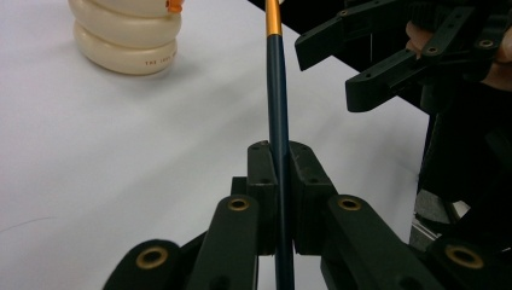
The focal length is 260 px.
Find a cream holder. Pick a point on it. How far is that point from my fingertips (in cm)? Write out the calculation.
Where the fingertips would meet: pixel (279, 160), depth ≈ 11.2 cm
Cream holder: pixel (124, 39), depth ≈ 24.0 cm
Ahead = object depth - fingertip depth = 24.0 - 11.2 = 12.8 cm
Right of the fingertips ≈ -13.0 cm
Down from the fingertips ≈ -10.4 cm
Distance = √(ahead² + right² + down²) = √(12.8² + (-13.0)² + (-10.4)²) = 21.0 cm
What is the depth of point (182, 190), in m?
0.212
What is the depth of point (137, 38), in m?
0.242
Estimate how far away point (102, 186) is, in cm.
19.0
